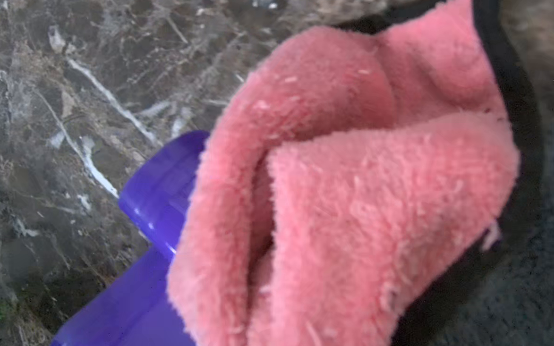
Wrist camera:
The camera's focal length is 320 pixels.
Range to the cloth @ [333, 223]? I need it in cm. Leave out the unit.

6.5

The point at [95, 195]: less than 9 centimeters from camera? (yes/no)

No.

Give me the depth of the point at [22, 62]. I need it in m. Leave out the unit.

0.239

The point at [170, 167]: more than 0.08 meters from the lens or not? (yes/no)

Yes.

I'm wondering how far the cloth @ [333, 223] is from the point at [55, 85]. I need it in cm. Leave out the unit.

22.3

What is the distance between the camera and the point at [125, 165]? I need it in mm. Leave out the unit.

195

